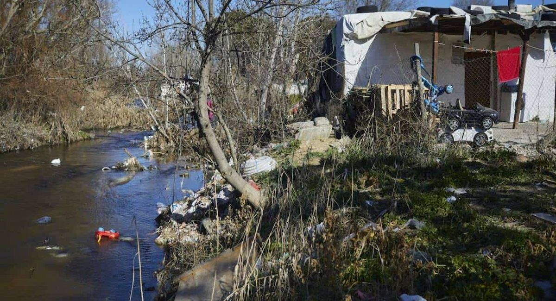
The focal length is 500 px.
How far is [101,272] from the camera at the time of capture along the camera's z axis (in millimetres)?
6219

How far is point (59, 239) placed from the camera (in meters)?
7.38

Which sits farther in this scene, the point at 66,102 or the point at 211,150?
the point at 66,102

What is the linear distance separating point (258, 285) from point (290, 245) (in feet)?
1.48

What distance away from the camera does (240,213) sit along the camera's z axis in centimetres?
603

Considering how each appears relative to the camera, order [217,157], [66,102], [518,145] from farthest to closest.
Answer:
[66,102]
[518,145]
[217,157]

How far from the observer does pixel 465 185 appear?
6281 millimetres

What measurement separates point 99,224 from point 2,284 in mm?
2329

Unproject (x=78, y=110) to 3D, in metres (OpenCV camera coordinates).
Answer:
(-7.18, -1.44, 18.00)

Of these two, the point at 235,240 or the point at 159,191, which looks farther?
the point at 159,191

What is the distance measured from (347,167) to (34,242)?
468 centimetres

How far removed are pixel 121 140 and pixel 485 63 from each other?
12394 mm

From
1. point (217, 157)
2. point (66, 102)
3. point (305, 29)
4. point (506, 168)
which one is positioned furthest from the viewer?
point (66, 102)

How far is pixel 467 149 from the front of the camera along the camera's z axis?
8141 millimetres

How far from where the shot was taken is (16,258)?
21.9 feet

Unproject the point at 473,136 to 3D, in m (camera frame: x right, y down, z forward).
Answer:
(3.46, -0.24, 8.84)

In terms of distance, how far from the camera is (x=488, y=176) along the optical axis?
21.3 feet

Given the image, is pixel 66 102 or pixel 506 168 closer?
pixel 506 168

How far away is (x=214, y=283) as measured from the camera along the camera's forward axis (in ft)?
13.1

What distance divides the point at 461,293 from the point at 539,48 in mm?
11196

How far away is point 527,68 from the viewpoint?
12859mm

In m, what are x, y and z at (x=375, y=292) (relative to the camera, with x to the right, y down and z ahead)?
(0.74, 1.08, 3.80)

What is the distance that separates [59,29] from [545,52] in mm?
13046
